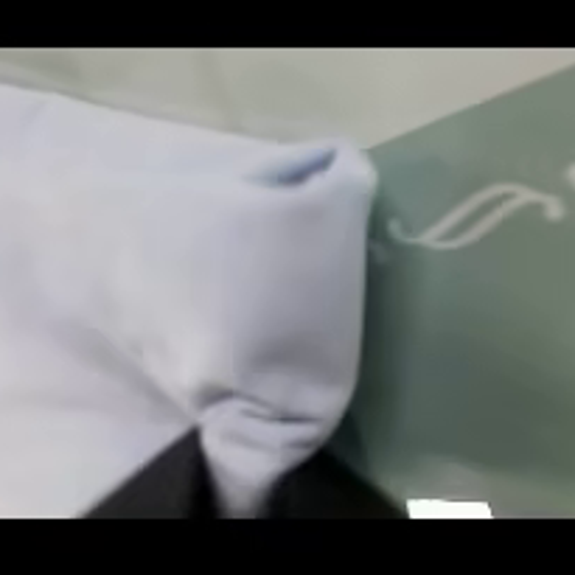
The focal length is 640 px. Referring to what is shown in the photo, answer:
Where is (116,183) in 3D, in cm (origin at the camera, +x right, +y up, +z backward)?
(-4.1, 2.5, -15.3)

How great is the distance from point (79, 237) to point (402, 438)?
0.302 ft

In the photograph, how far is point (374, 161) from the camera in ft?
0.423

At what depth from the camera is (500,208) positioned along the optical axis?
0.117 metres

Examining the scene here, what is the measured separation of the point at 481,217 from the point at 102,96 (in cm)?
9.9

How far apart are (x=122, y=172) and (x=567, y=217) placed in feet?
0.318

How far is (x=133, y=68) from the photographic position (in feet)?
0.505

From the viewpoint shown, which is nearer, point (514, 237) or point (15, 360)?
point (514, 237)

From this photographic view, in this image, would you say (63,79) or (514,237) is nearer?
(514,237)

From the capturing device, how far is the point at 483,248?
120 millimetres

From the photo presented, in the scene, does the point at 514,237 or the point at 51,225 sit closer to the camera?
the point at 514,237

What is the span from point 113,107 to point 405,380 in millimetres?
98

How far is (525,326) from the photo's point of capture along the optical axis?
0.120 meters

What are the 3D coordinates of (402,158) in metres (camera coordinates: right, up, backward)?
(0.021, 0.024, -0.125)

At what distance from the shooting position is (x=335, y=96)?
0.412ft

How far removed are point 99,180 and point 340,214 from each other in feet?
0.207

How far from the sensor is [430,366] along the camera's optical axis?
0.134m

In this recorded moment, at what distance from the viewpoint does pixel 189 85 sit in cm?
14.6

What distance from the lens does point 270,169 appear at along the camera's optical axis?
13.7 centimetres

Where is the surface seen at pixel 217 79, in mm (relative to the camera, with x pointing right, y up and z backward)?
(-15, 45, -140)

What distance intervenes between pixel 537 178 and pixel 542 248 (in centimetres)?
1.2
